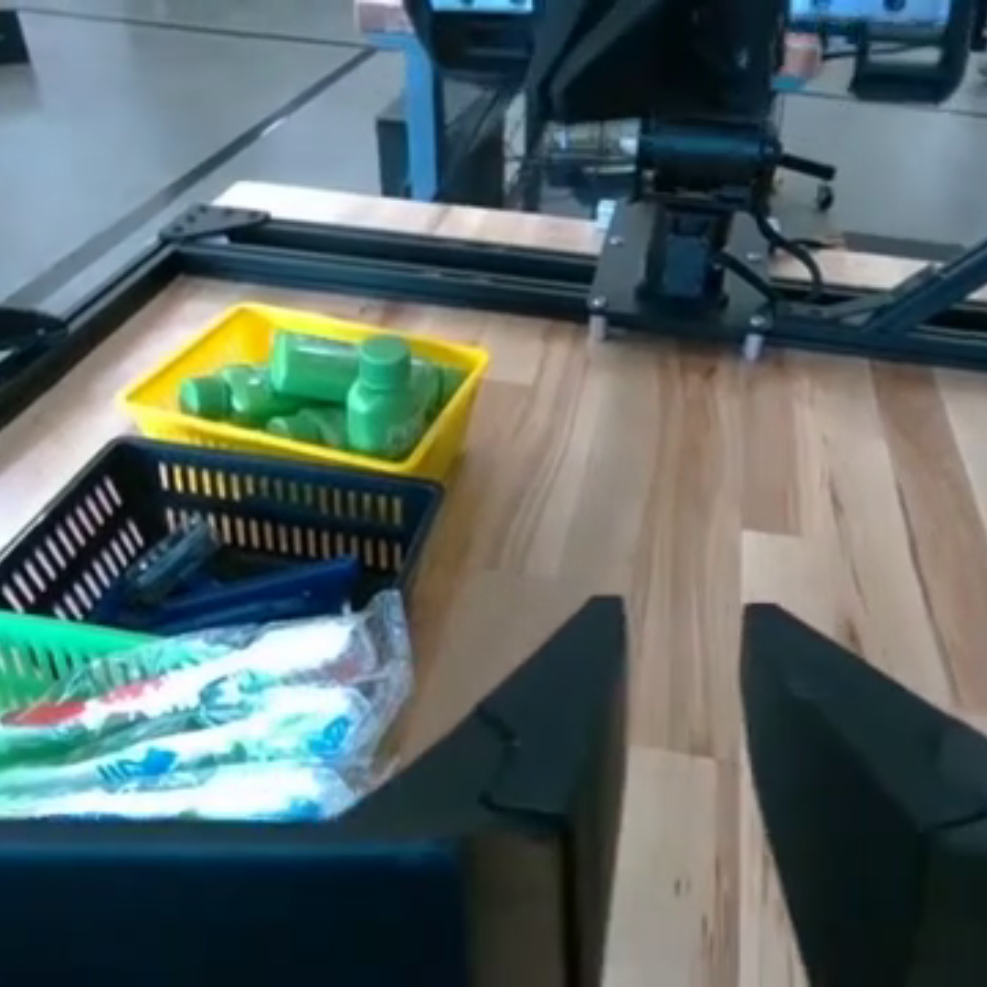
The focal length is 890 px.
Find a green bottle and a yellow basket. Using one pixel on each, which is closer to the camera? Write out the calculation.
Green bottle: pixel (382, 396), depth ≈ 40.0 cm
Yellow basket: pixel (242, 338), depth ≈ 49.1 cm
Comparison: 40.0 < 49.1
Closer: green bottle
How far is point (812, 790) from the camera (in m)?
0.08
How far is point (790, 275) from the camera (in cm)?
68.8
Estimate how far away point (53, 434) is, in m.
0.49
